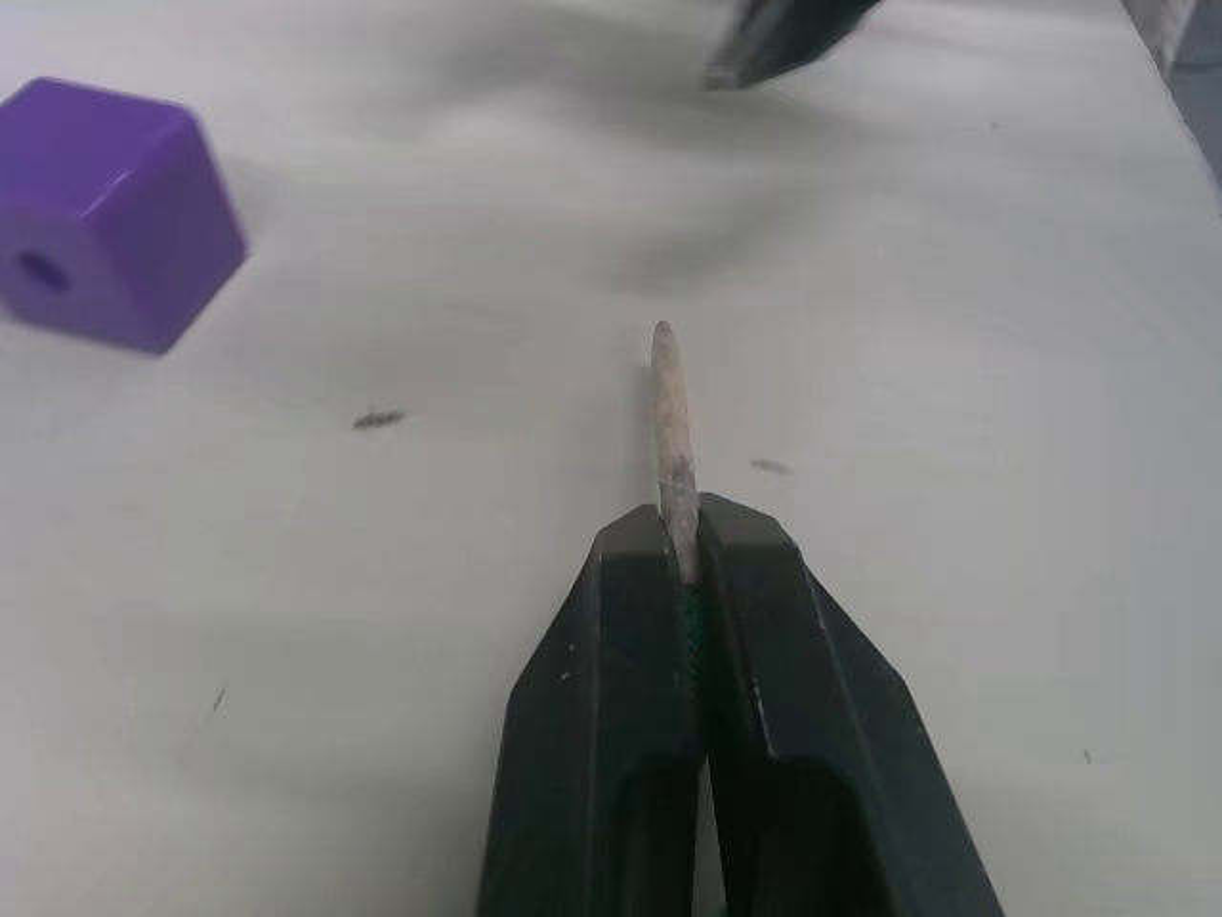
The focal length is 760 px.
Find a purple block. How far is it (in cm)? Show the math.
Position in the image: (121, 237)
Edge pixels: (91, 335), (139, 99)
Size in pixels = sqrt((139 - 91)^2 + (335 - 99)^2) = 241 px
Actual size ≈ 4.0 cm
Distance from the camera = focal length * actual size / size in pixels = 760 * 4.0 / 241 = 12.6 cm
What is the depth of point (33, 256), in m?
0.12
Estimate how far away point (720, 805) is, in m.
0.07
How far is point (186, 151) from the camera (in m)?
0.12
